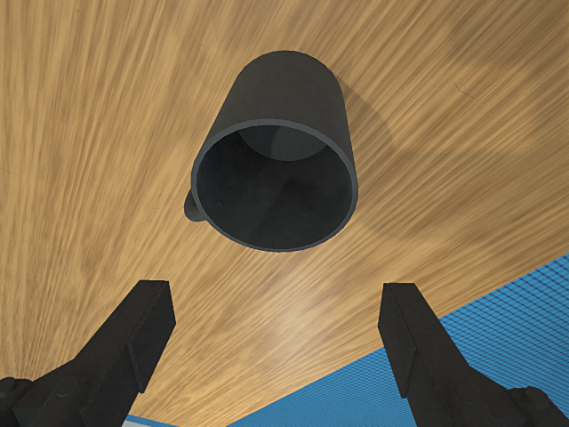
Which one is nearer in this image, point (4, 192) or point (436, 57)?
point (436, 57)

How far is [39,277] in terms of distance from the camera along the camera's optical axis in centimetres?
42.8

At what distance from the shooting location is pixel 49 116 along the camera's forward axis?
26.8cm

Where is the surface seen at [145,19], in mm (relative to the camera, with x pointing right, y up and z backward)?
(-92, 129, -215)

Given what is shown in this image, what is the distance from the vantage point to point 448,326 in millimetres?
1952

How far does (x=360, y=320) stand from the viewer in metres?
0.443

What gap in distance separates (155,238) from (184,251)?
3.5 cm

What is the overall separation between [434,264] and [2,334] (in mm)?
686

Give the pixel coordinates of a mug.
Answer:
(277, 164)

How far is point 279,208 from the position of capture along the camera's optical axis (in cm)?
23.0

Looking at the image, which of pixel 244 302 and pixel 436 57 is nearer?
pixel 436 57

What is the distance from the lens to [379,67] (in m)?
0.225

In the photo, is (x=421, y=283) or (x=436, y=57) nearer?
(x=436, y=57)

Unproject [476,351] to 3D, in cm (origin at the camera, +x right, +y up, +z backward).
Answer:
(126.4, -90.8, -212.8)

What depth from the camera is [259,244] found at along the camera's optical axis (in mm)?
203

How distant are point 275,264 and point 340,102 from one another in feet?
0.725

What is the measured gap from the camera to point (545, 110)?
23.7 centimetres

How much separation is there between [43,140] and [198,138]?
140mm
